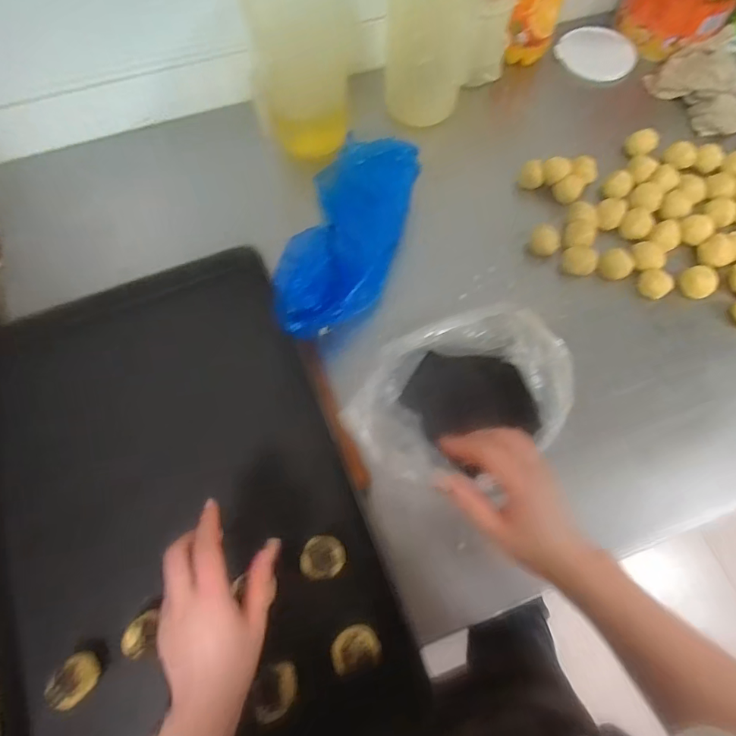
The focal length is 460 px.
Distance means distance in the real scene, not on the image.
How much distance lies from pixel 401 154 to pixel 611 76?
1.516 feet

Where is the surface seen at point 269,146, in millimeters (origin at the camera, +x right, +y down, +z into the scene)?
(-140, -316, 664)

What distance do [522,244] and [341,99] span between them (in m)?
0.34

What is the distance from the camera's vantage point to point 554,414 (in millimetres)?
542

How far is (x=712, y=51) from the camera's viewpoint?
32.48 inches

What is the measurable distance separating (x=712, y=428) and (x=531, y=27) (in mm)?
685

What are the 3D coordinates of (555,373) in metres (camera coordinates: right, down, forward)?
(0.220, 0.007, 0.545)

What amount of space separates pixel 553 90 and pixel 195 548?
943 mm

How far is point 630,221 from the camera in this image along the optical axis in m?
0.67

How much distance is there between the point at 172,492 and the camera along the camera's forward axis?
50.5 centimetres

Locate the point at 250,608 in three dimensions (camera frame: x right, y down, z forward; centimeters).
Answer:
(-9.7, 19.9, 38.5)

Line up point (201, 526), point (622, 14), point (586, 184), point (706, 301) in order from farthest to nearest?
point (622, 14) → point (586, 184) → point (706, 301) → point (201, 526)

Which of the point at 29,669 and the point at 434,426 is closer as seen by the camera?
the point at 29,669

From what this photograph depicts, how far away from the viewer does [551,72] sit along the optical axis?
85.2cm

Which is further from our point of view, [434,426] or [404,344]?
[434,426]

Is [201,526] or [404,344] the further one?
[404,344]

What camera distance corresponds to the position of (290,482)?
1.879 ft

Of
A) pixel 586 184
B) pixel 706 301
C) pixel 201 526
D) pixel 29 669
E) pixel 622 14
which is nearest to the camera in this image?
pixel 201 526

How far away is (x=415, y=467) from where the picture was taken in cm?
50.8

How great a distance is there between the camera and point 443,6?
645mm

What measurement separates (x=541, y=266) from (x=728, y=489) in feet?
1.27

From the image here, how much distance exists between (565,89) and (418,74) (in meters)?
0.32

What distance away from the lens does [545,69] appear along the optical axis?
0.86m
